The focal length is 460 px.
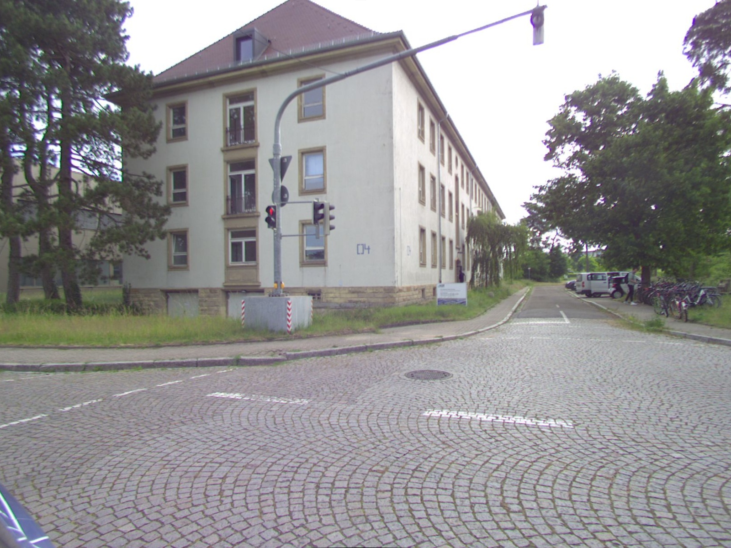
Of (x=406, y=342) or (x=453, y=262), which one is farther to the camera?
(x=453, y=262)

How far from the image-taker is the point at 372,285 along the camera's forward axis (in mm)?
21121

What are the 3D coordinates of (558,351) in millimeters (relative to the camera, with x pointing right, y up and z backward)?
(3812, -1490, -9020)

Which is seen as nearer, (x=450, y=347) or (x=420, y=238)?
(x=450, y=347)

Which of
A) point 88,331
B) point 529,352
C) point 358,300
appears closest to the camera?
point 529,352

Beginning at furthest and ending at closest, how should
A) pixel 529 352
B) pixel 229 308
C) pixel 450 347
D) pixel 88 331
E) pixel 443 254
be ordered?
pixel 443 254, pixel 229 308, pixel 88 331, pixel 450 347, pixel 529 352

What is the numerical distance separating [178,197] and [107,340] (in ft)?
62.8

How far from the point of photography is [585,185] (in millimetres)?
26751

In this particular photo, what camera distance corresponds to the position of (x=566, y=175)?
2996 centimetres

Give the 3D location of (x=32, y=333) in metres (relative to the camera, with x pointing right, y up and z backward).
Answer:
(-8.09, -1.40, -11.04)

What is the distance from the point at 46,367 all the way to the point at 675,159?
2847 centimetres

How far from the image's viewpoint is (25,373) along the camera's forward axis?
849cm

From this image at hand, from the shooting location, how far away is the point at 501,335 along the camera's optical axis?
40.8 feet

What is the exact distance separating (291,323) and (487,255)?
3077 centimetres

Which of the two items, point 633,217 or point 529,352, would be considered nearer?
point 529,352

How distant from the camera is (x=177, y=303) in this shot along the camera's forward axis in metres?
25.6

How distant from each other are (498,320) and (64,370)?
1316 cm

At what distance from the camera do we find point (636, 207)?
25.5m

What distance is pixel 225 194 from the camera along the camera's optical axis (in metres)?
24.1

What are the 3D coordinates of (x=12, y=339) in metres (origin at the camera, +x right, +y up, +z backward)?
(-8.47, -1.53, -10.89)

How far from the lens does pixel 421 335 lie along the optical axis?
1209 centimetres

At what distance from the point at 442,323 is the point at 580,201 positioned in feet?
47.8

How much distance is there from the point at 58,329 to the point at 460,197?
32.6 m
